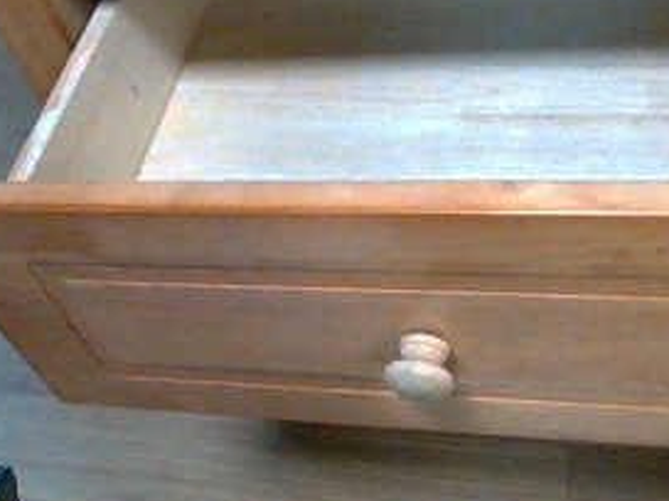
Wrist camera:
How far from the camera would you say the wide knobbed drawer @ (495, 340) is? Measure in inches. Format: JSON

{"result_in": 13.8}

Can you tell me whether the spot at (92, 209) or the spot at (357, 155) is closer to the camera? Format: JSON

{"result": "spot at (92, 209)"}

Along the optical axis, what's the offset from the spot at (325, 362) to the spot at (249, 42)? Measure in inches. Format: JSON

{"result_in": 6.1}

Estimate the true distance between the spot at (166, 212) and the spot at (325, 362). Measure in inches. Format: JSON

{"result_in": 3.8}

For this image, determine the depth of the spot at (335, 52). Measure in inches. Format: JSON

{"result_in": 20.7}

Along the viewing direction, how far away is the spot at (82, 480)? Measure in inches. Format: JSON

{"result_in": 29.5}

